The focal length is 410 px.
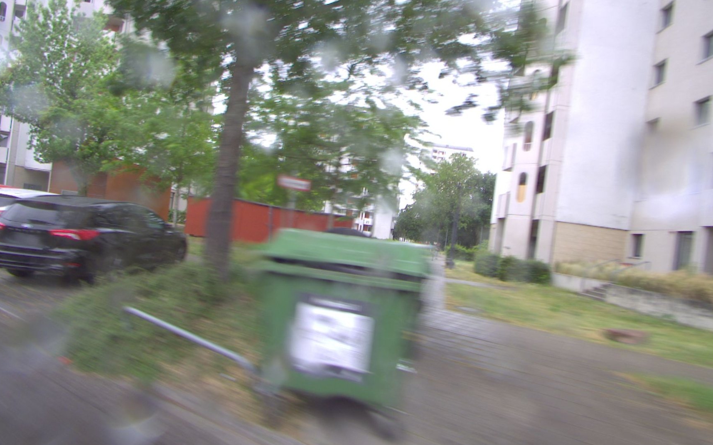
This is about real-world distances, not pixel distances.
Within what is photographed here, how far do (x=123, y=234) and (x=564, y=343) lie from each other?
316 inches

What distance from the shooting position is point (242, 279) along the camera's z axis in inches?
296

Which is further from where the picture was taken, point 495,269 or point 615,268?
point 495,269

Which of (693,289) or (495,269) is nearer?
(693,289)

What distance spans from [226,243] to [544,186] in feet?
68.6

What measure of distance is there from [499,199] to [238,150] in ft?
77.3

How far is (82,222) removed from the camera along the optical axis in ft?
21.8

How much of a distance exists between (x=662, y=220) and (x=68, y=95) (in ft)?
92.5

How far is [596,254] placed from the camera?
20.0 metres

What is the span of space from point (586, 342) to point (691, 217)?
43.0ft

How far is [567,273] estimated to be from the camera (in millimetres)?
18450

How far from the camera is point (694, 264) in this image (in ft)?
51.9

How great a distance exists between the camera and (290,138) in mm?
13634

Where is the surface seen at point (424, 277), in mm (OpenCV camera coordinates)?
(472, 372, 2833)

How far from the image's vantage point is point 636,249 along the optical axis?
19682mm

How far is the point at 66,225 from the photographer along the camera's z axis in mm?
6603

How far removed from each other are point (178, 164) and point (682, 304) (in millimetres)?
17876

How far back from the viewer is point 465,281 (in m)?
16.9

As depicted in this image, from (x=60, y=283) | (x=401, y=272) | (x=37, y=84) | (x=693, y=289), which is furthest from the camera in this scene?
(x=37, y=84)

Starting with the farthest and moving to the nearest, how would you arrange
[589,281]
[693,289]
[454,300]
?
[589,281] > [693,289] > [454,300]

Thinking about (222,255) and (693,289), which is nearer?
(222,255)

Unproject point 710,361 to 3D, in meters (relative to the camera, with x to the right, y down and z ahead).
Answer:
(5.83, 2.20, 6.66)

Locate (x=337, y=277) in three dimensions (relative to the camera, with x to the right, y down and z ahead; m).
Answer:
(-0.13, 0.38, 2.90)
